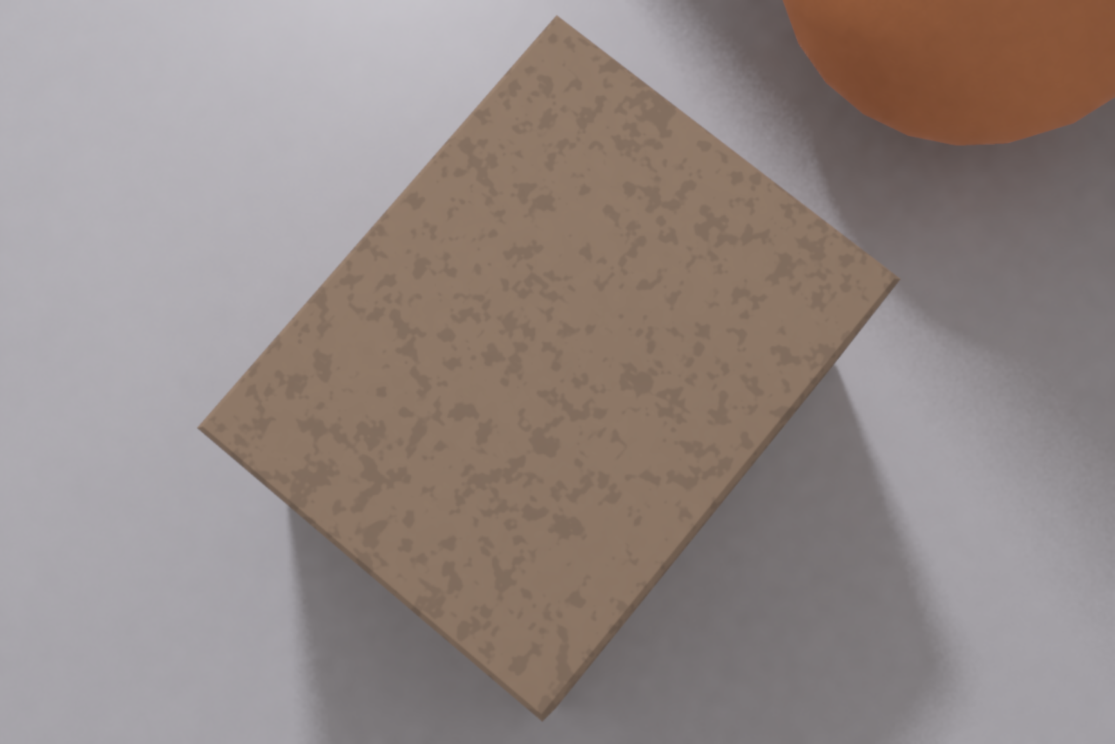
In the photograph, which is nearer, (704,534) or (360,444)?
(360,444)

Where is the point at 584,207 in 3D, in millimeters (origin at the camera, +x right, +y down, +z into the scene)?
(4, -25, 241)

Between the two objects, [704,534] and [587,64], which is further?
[704,534]

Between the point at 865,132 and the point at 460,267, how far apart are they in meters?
0.111

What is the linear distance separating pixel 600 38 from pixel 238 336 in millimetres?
95

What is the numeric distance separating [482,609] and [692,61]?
0.447 feet

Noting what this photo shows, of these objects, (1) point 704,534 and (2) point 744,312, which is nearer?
(2) point 744,312

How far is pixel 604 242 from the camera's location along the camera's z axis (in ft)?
0.786

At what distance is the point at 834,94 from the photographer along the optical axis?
0.314m

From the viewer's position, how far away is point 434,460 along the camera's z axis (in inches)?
9.21

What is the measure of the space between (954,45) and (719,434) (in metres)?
0.079

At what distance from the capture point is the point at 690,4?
318 millimetres

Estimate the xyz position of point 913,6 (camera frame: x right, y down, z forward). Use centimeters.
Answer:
(5.8, -6.0, 25.6)

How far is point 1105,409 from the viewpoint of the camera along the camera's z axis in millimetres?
301

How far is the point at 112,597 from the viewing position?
0.299 m

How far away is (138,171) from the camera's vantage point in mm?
315

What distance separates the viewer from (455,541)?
0.760 ft

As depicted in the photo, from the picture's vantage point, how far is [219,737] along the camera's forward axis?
294mm

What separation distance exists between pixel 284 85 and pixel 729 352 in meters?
0.128

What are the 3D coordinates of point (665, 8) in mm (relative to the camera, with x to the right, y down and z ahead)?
(22, -74, 318)

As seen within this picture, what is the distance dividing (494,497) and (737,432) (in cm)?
3.8
